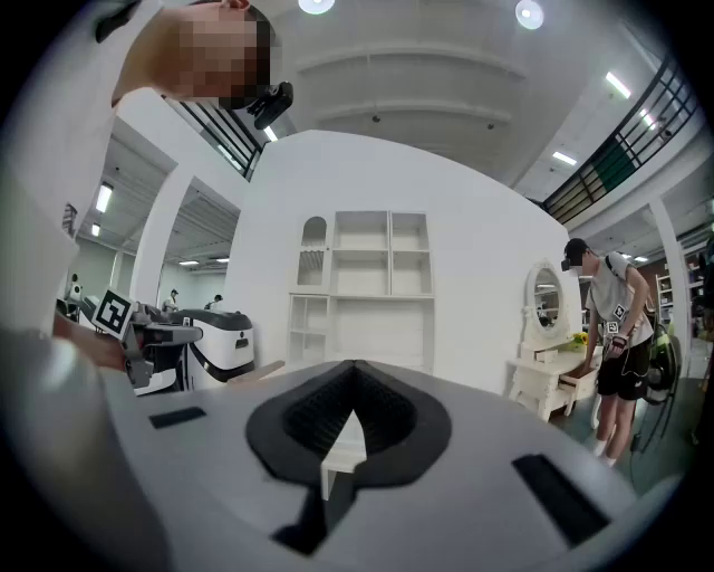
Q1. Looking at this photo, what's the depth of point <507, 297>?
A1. Depth: 1.15 meters.

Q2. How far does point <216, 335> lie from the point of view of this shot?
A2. The depth is 0.98 meters.

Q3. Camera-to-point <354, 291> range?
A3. I'd say 1.34 meters.

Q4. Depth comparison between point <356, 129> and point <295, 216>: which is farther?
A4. Point <356, 129> is deeper.

